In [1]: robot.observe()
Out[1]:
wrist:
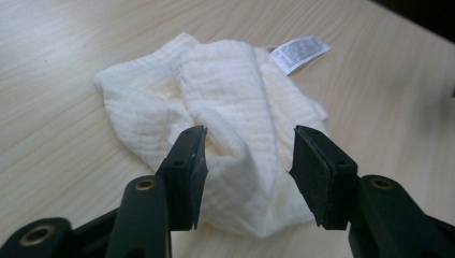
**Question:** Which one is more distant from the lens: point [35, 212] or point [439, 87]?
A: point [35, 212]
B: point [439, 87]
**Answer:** B

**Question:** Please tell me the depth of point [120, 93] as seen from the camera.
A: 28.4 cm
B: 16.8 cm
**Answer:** B

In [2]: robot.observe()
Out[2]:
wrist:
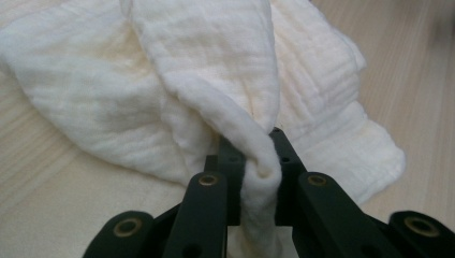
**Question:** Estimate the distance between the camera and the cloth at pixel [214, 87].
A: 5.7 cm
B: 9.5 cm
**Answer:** B

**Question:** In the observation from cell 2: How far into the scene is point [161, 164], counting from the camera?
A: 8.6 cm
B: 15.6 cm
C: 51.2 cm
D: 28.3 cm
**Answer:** A

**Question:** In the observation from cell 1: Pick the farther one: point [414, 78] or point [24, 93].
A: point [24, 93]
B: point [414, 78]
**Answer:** B

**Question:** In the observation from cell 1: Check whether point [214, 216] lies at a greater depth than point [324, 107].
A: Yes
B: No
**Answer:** B

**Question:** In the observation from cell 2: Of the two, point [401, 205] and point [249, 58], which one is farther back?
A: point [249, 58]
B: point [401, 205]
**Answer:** B

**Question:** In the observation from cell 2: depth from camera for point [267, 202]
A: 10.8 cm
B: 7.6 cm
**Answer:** B

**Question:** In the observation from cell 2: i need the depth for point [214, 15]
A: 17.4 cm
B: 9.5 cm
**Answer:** B

